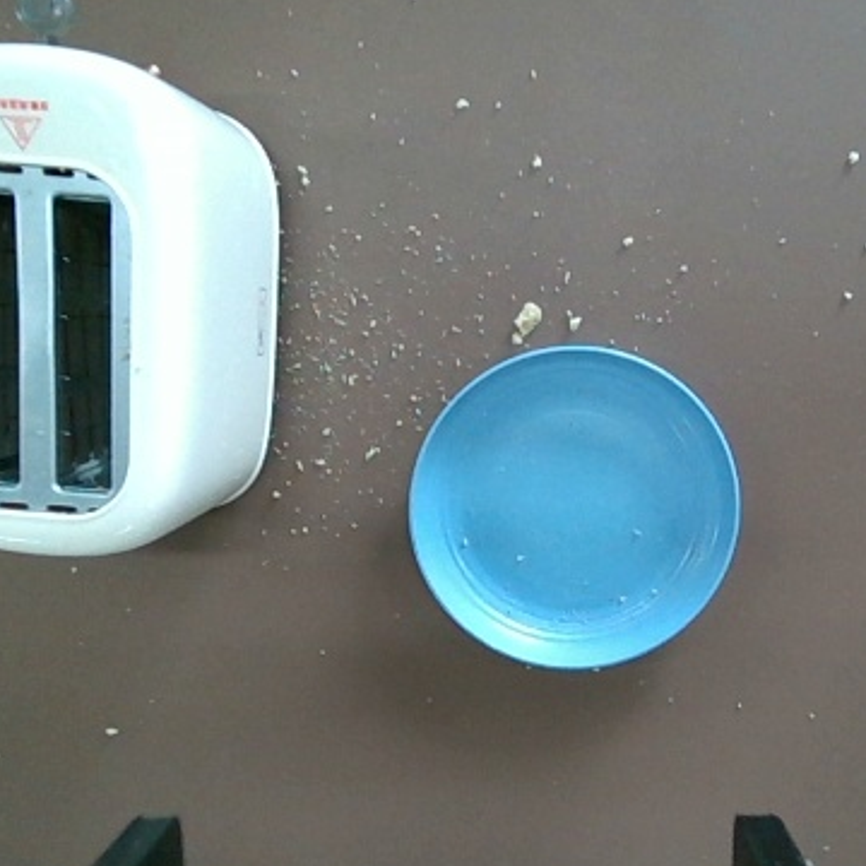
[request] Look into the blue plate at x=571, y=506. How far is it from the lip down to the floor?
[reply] Approx. 2.1 cm.
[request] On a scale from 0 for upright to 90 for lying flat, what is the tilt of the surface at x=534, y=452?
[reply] Approx. 86 deg.
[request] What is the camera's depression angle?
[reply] Approx. 81 deg.
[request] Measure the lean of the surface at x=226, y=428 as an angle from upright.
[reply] Approx. 1 deg.
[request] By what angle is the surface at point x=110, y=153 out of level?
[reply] Approx. 1 deg.
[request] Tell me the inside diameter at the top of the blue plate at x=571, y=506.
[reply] Approx. 18.4 cm.
